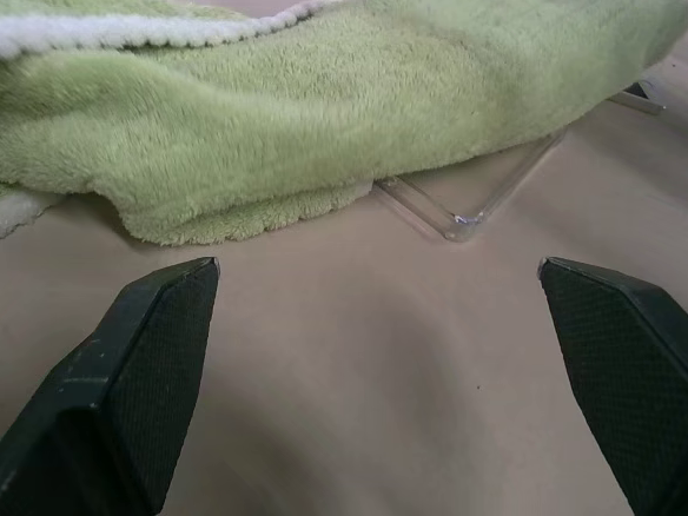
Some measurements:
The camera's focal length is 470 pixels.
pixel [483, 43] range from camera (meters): 0.159
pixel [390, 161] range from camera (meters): 0.155
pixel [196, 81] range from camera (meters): 0.115
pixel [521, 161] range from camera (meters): 0.212
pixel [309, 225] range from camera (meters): 0.153
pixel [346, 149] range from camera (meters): 0.139
